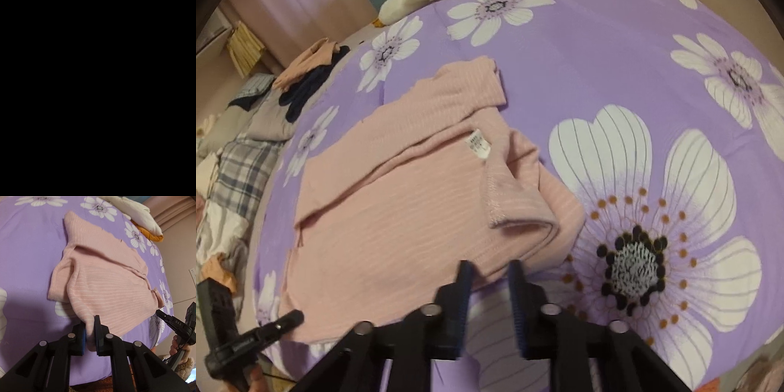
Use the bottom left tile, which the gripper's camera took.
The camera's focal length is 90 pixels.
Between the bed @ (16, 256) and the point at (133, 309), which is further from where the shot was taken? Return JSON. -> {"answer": "point at (133, 309)"}
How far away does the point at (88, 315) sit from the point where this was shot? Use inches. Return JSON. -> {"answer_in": 4.1}
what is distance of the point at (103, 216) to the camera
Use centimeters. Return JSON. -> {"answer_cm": 35.6}
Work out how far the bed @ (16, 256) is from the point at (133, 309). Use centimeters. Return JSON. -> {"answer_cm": 23.7}
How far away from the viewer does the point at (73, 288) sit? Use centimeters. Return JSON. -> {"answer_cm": 11.7}
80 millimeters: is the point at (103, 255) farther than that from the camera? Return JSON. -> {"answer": true}
